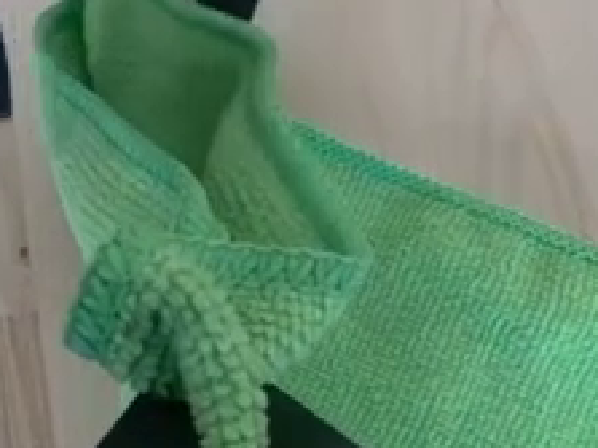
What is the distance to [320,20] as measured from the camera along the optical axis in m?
0.247

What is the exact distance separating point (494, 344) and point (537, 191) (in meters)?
0.044

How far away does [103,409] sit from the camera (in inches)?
8.06

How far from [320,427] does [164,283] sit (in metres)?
0.022

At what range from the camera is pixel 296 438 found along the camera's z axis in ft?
0.274

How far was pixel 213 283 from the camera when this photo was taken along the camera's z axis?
3.78 inches

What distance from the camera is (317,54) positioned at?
0.243 metres

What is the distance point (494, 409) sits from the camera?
207 mm

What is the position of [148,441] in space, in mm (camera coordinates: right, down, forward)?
(-14, 20, 79)

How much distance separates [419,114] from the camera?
9.39 inches

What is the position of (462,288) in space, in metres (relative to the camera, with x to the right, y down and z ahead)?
(0.037, 0.015, 0.216)

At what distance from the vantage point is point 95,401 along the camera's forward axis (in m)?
0.205

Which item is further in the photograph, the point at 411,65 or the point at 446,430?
the point at 411,65

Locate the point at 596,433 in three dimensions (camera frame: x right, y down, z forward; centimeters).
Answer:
(6.5, 4.7, 20.7)

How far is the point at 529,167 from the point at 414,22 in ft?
0.165

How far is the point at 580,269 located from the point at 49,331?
0.127 m

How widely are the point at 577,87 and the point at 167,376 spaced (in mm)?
179

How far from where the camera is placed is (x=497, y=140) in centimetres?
23.7
